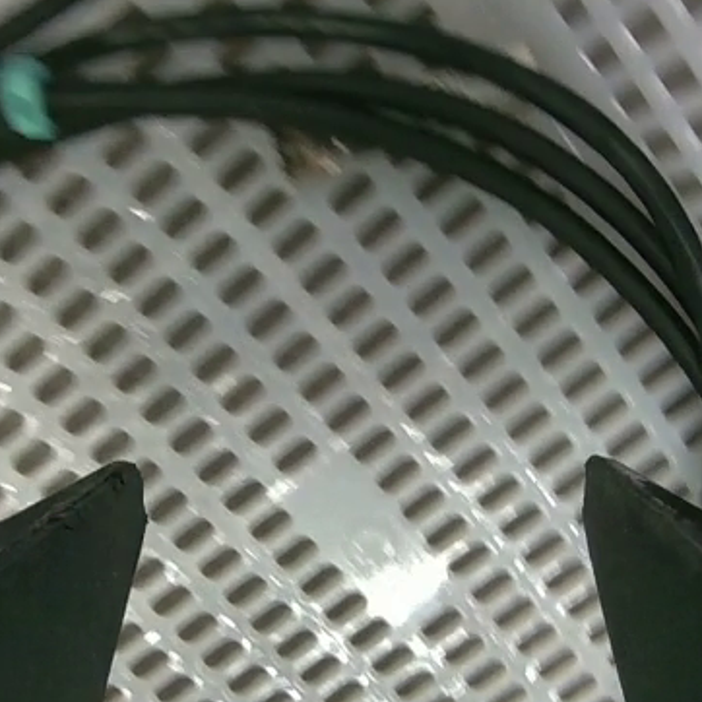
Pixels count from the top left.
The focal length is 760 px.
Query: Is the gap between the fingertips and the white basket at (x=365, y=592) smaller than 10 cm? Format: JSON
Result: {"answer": true}
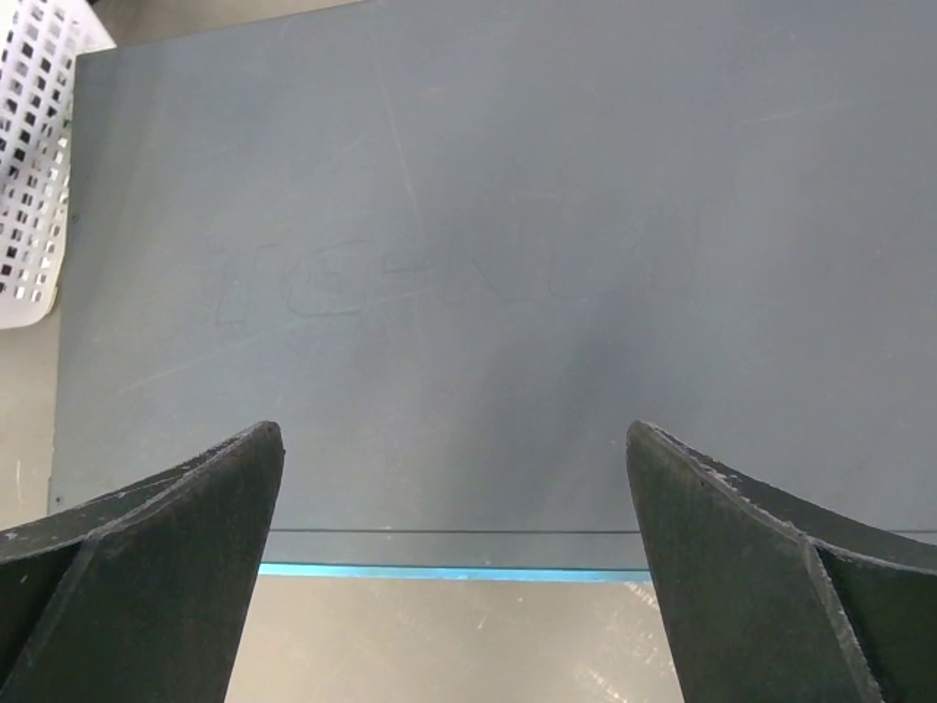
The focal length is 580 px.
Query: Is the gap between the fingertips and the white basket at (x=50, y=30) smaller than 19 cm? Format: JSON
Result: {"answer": false}
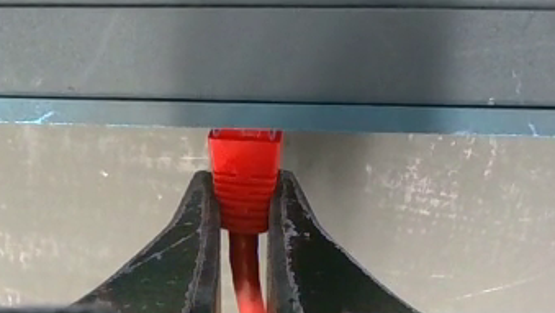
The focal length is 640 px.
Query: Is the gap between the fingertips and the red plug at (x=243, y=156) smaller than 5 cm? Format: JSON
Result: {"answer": true}
